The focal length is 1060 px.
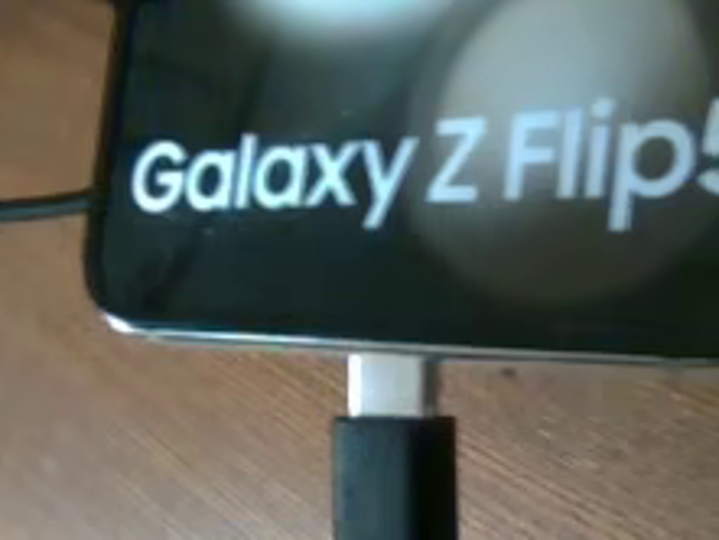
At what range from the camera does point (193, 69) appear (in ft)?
0.327

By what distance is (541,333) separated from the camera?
0.258 feet

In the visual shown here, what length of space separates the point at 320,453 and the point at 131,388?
89 millimetres

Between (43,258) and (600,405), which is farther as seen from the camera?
(43,258)

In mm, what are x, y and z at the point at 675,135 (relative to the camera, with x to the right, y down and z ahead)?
(23, -10, 77)

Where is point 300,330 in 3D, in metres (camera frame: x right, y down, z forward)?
(-0.005, 0.005, 0.089)

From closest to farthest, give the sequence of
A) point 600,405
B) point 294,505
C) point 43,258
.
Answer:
point 600,405, point 294,505, point 43,258

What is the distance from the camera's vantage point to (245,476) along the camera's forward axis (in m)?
0.261

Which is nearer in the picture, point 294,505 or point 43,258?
point 294,505

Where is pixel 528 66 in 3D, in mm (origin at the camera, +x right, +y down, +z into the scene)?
(13, -16, 83)

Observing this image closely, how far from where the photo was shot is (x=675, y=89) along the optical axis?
77mm

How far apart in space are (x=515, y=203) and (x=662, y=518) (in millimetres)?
116

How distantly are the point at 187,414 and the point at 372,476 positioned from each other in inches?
8.07

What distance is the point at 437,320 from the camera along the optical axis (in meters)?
0.083

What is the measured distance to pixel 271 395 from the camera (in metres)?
0.265

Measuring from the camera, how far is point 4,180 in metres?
0.425

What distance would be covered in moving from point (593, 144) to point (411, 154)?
0.015 m

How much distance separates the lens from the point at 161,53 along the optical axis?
10.2cm

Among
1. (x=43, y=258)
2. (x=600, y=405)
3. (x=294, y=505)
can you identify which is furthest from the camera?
(x=43, y=258)

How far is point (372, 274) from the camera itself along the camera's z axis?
0.086 meters

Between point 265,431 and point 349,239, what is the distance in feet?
0.593
